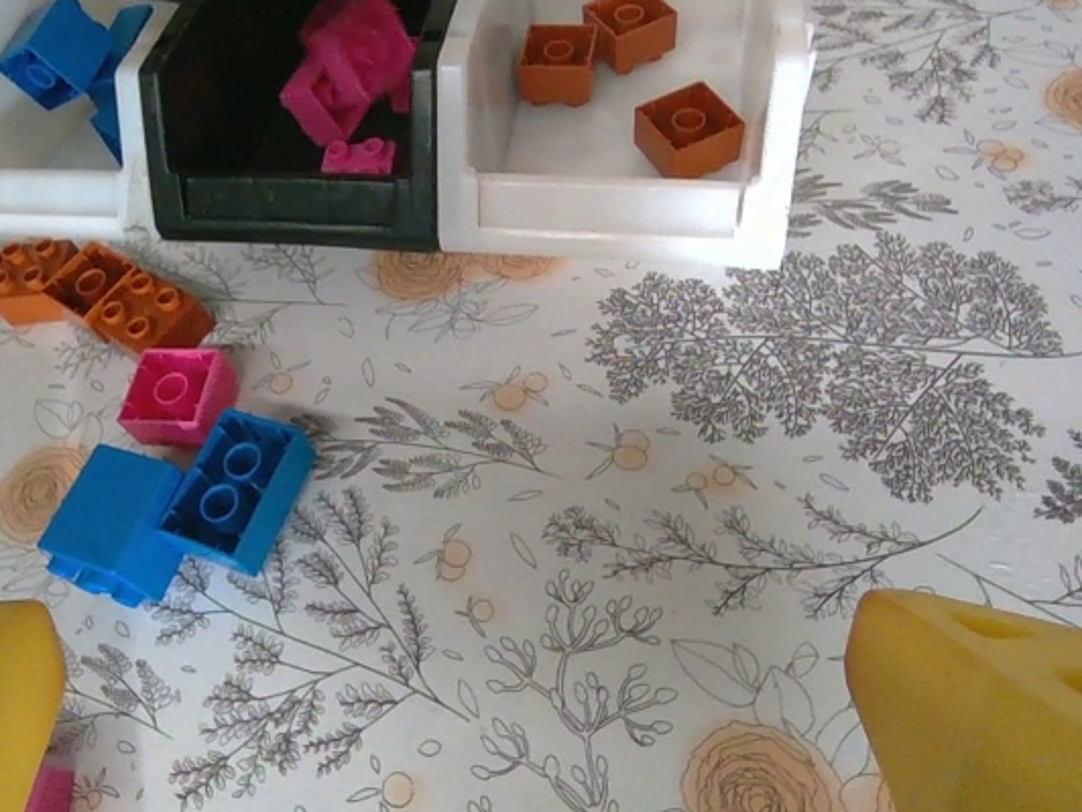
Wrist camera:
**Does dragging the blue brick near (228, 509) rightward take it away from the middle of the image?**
No

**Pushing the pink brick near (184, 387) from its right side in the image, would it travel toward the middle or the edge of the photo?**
The edge

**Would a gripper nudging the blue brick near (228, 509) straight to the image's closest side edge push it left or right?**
Left

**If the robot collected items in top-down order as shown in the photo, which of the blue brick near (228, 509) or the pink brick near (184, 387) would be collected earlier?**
The pink brick

